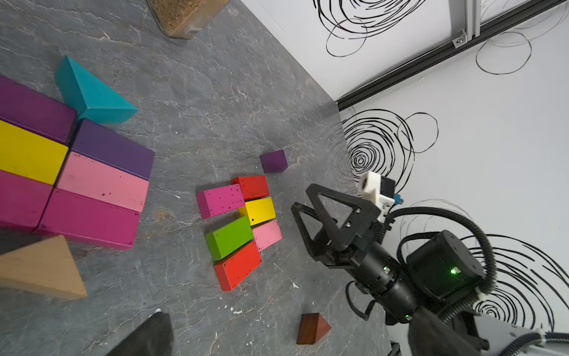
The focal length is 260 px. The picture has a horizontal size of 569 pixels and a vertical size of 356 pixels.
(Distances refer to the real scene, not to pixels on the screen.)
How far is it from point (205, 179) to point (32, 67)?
6.69 inches

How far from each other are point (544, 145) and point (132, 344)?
0.862 m

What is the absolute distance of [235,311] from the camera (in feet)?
0.960

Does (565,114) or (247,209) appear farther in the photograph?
(565,114)

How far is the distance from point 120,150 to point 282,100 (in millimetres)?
374

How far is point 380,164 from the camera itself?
0.826m

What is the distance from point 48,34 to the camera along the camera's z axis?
217mm

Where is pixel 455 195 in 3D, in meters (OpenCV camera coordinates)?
(0.467, 0.045, 0.690)

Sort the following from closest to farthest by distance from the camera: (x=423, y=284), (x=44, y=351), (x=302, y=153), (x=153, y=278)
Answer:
(x=44, y=351) < (x=153, y=278) < (x=423, y=284) < (x=302, y=153)

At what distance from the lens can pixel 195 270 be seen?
0.872 ft

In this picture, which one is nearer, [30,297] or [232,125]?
[30,297]

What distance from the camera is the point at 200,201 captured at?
0.290 m

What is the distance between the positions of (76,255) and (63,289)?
0.129 feet

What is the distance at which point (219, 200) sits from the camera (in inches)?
11.83

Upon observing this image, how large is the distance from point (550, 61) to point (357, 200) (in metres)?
0.728

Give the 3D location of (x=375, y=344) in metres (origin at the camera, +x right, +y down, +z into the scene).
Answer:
(0.210, 0.357, 0.582)

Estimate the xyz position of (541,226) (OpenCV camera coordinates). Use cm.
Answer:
(59.5, 10.5, 58.0)

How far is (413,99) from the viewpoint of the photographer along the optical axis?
31.71 inches

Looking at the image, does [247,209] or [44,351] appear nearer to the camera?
[44,351]

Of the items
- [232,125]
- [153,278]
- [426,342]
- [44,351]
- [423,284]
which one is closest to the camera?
[426,342]

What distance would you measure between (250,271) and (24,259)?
0.664 ft

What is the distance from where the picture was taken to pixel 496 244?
2.037 feet

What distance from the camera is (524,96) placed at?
2.115 feet
